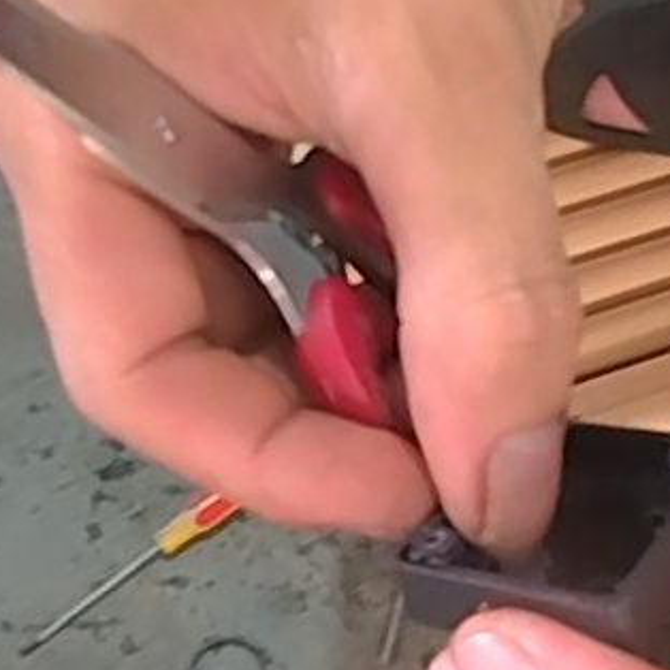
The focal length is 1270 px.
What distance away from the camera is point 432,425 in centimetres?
15.9

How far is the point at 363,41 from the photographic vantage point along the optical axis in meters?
0.157

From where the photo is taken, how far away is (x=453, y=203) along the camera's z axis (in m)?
0.153

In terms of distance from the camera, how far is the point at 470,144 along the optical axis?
0.154m

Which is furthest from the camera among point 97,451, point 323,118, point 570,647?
point 97,451

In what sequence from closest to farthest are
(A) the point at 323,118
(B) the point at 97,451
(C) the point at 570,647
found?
(C) the point at 570,647
(A) the point at 323,118
(B) the point at 97,451

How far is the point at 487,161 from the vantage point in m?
0.154

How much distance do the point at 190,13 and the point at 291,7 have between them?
0.49 inches

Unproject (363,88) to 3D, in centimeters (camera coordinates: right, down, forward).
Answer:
(0.4, -3.0, 15.7)

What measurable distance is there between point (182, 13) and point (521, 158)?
1.78 inches

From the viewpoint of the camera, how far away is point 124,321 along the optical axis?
0.159 meters

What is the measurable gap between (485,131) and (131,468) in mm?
450

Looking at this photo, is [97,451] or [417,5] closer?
[417,5]

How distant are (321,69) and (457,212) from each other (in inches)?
1.00

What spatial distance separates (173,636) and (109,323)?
0.411m

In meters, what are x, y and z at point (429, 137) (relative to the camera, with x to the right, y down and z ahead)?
(0.011, -0.024, 0.154)

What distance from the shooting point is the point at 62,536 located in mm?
565

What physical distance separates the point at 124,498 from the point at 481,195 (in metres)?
0.445

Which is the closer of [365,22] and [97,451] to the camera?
[365,22]

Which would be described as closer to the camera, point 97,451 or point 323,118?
point 323,118

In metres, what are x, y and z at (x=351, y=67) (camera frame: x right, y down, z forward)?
(0.002, -0.033, 0.158)

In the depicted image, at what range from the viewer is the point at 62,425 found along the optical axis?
592mm

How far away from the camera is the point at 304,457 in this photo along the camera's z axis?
16.2 centimetres
